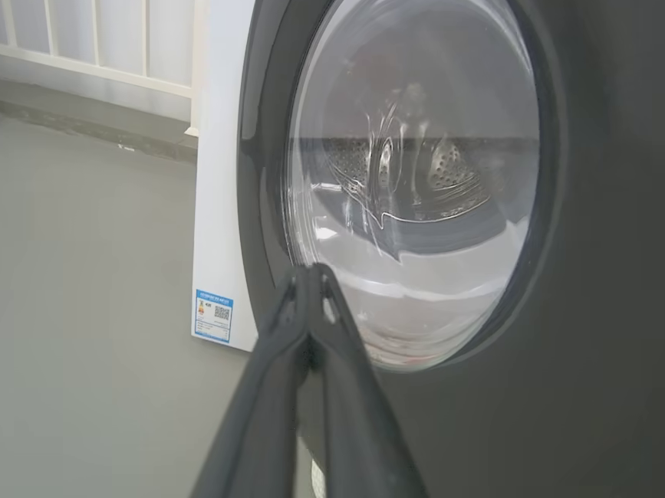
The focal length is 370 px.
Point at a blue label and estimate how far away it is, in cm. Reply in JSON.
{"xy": [213, 316], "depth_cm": 66.4}
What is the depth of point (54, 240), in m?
0.76
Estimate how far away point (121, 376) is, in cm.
57.5
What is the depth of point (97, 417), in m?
0.52
